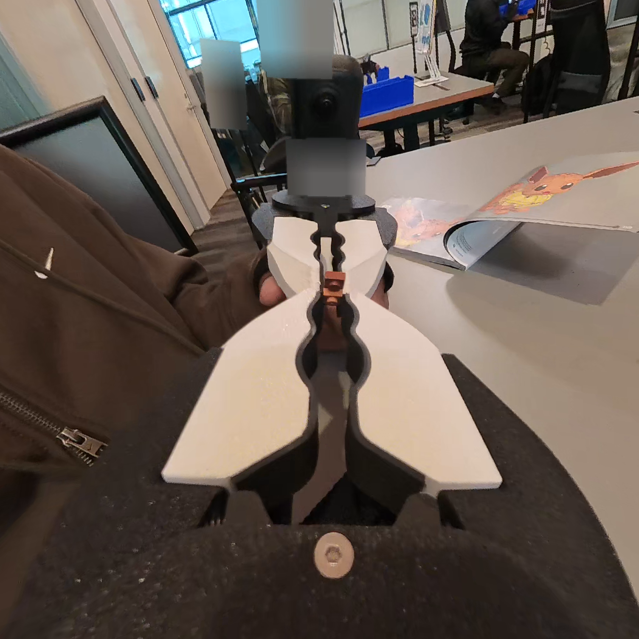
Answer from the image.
> How far into the scene is point (553, 618), counting from the camera in centimeters?
4.3
> How far is it from point (526, 299) over to point (553, 618) in centimeters?
28.5
> How far back from the lens is point (16, 241) in centimeters?
27.3
> Is point (588, 350) nearer the camera than point (526, 299) is? Return a boolean.
true
> If you stretched a string from point (486, 63) straight to point (16, 241), how long would it be in centimeters?
406.0
> For my depth test, please say which of point (431, 308) and point (486, 63) is the farther object.
point (486, 63)
